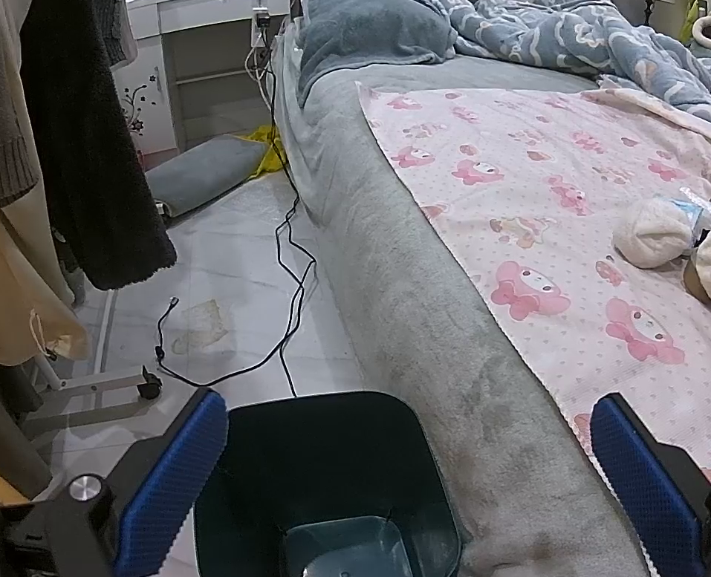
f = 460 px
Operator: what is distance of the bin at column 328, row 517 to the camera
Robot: About 23.1 inches.
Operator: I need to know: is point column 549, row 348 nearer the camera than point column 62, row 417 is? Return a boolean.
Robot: True
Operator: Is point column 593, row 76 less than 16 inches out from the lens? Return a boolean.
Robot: False
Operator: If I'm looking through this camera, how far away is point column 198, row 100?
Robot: About 67.3 inches.
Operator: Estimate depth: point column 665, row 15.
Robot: About 74.3 inches.
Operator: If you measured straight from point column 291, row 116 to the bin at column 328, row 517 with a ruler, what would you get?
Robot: About 38.0 inches.
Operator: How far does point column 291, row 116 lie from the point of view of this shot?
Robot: About 45.2 inches.
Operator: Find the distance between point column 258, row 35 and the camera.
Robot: About 54.8 inches.
